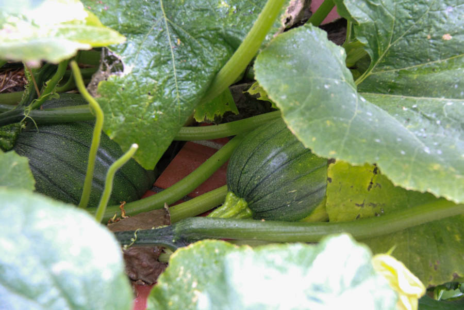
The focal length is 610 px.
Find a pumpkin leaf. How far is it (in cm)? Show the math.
Location: (215, 107)
Endpoints: (194, 117), (233, 99)
Size in pixels = √((233 - 194)² + (117 - 99)²) = 43 px
Actual size ≈ 5.9 cm
Distance from the camera = focal length · actual size / size in pixels = 610 · 5.9 / 43 = 83.7 cm
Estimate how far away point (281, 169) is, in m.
0.756
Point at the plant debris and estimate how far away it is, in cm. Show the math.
Location: (143, 254)
Endpoints: (142, 284), (144, 212)
Size in pixels = √((144 - 142)² + (284 - 212)²) = 72 px
Actual size ≈ 8.9 cm
Distance from the camera = focal length · actual size / size in pixels = 610 · 8.9 / 72 = 75.4 cm
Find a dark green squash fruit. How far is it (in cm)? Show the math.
Location: (71, 163)
Endpoints: (16, 141), (149, 188)
Size in pixels = √((149 - 16)² + (188 - 141)²) = 141 px
Actual size ≈ 18.5 cm
Distance from the camera = focal length · actual size / size in pixels = 610 · 18.5 / 141 = 80.0 cm
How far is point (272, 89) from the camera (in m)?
0.595
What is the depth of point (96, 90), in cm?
63.5
